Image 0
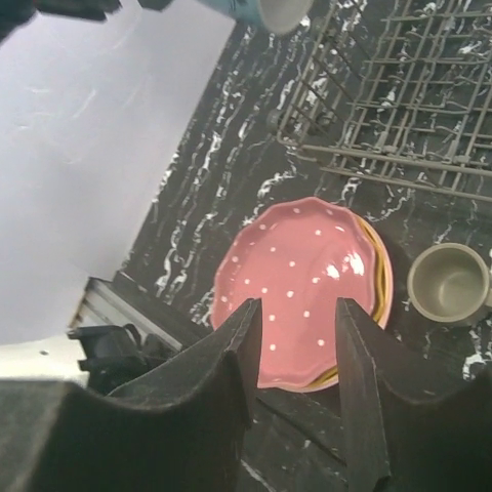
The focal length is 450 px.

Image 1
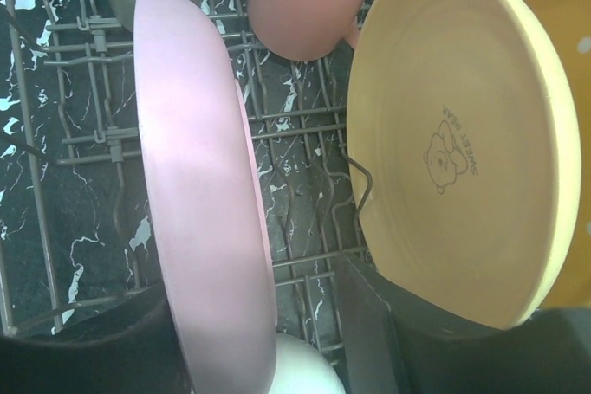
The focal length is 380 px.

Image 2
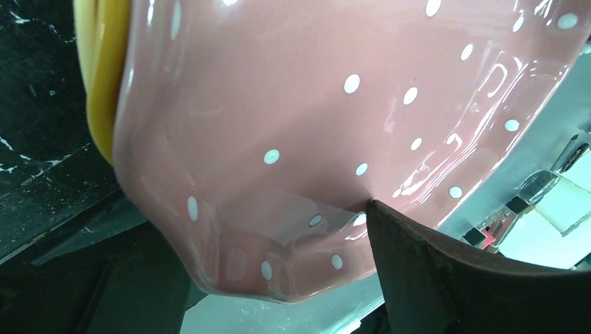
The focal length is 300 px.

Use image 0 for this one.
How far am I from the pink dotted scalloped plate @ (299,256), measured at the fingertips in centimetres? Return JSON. {"estimate_cm": 31.9}
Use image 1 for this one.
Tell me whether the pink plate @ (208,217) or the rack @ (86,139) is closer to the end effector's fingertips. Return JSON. {"estimate": "pink plate"}
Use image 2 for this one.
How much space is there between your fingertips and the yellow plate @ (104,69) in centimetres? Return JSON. {"estimate_cm": 10.8}
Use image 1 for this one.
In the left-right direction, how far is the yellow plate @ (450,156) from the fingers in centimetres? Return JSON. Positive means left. {"left_cm": -10.3}
